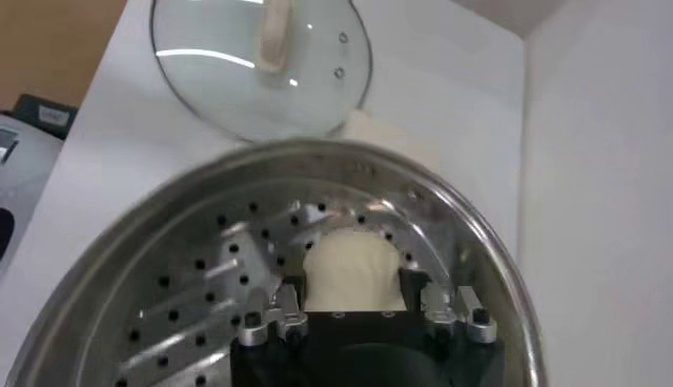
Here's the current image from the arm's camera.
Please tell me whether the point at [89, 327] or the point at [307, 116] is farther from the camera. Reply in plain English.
Looks like the point at [307, 116].
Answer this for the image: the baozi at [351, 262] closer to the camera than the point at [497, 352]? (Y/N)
N
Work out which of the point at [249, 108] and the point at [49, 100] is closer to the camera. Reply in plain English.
Looks like the point at [249, 108].
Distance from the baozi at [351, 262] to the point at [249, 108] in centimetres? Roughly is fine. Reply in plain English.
About 28cm, straight-line.
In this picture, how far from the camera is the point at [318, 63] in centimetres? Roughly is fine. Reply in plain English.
About 47cm from the camera.
